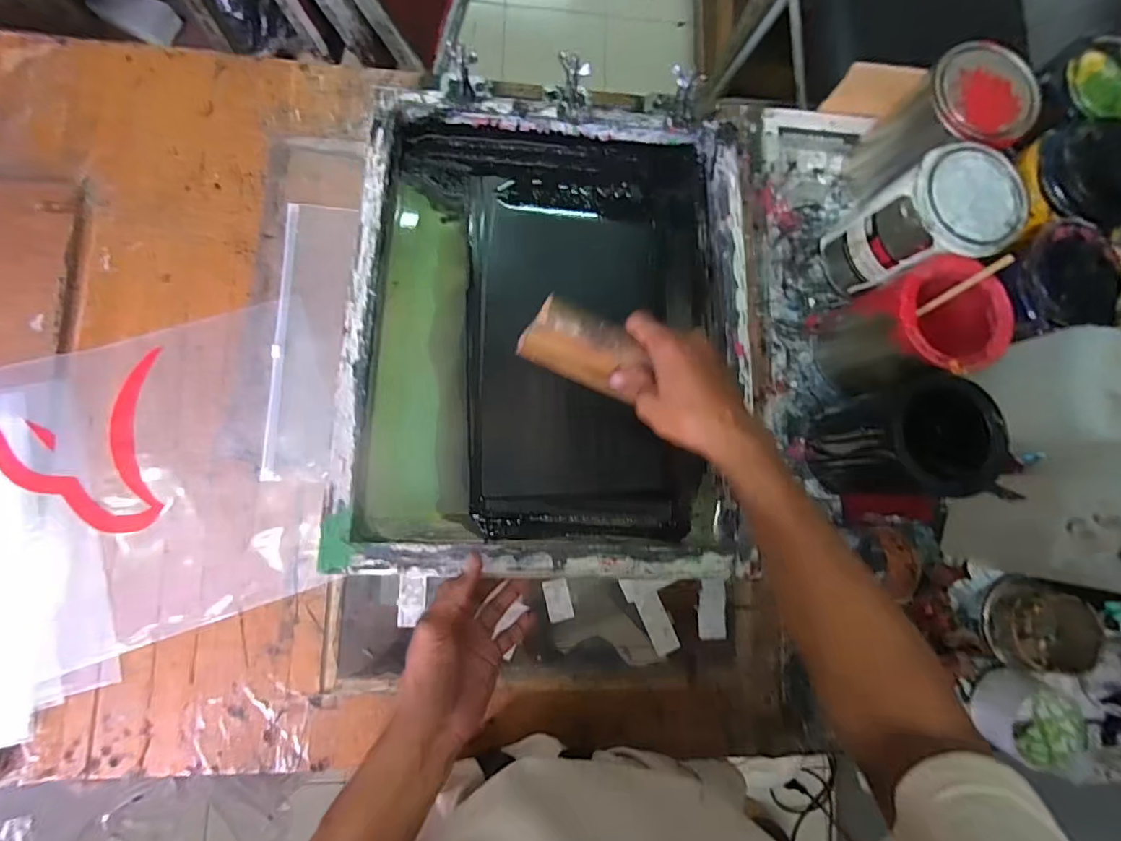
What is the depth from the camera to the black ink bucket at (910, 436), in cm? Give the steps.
Edges: (803, 446), (1008, 434)
True size across the line of sight ≈ 21.1 cm
Size in pixels = √((1008 - 803)² + (446 - 434)²) = 205 px
Focal length ≈ 520 px
Depth = focal length × true size / size in pixels = 520 × 21.1 / 205 = 53.5 cm
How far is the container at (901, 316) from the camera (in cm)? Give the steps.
Edges: (812, 343), (1012, 305)
True size across the line of sight ≈ 21.8 cm
Size in pixels = √((1012 - 812)² + (343 - 305)²) = 204 px
Depth = focal length × true size / size in pixels = 520 × 21.8 / 204 = 55.6 cm
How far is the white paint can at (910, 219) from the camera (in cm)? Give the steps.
Edges: (818, 247), (1026, 190)
True size across the line of sight ≈ 23.5 cm
Size in pixels = √((1026 - 818)² + (247 - 190)²) = 216 px
Depth = focal length × true size / size in pixels = 520 × 23.5 / 216 = 56.6 cm
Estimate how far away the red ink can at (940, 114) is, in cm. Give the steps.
Edges: (841, 171), (1041, 95)
True size across the line of sight ≈ 23.9 cm
Size in pixels = √((1041 - 841)² + (171 - 95)²) = 214 px
Depth = focal length × true size / size in pixels = 520 × 23.9 / 214 = 58.1 cm
